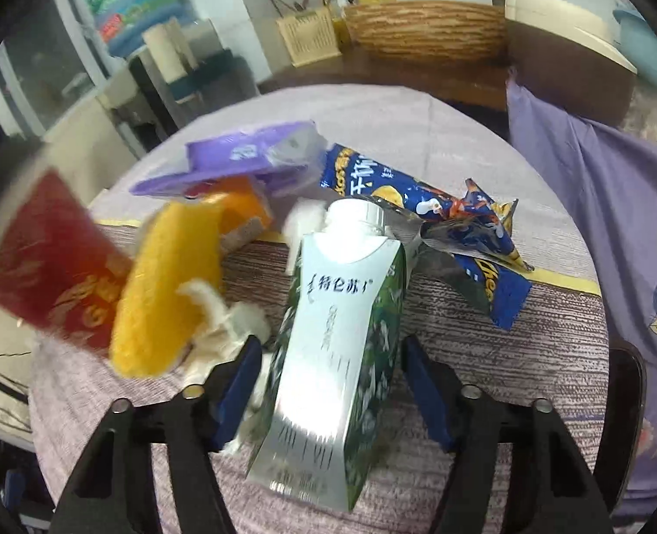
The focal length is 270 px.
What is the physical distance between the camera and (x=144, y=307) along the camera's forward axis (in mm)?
97

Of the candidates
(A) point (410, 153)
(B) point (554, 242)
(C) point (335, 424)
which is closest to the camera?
(C) point (335, 424)

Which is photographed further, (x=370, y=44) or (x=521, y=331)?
(x=370, y=44)

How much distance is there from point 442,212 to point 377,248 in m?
0.036

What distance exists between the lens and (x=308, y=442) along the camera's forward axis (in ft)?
0.271

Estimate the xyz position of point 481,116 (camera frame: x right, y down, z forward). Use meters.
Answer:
(0.255, -0.253, 0.342)

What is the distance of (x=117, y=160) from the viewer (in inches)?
27.21

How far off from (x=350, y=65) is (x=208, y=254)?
56.3cm

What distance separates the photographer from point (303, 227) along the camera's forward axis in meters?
0.182

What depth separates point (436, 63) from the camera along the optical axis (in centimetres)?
35.7

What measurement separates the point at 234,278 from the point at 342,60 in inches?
23.86

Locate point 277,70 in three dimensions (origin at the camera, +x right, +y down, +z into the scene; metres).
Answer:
(-0.143, -0.542, 0.584)

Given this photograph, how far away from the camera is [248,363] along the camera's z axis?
96mm

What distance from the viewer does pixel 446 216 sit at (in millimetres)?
113

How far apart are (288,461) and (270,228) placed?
17.2cm

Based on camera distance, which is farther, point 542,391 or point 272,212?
point 272,212

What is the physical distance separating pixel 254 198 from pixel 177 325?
10.0cm

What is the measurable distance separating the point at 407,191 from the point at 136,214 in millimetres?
369

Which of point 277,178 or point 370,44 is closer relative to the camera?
point 277,178

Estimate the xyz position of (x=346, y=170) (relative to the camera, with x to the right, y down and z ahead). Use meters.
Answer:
(0.010, -0.054, 0.143)

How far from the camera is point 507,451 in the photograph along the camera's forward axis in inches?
3.64

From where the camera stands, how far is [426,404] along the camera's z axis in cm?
7.9

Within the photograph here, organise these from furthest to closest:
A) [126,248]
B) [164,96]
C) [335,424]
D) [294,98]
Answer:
[164,96] > [294,98] > [126,248] > [335,424]
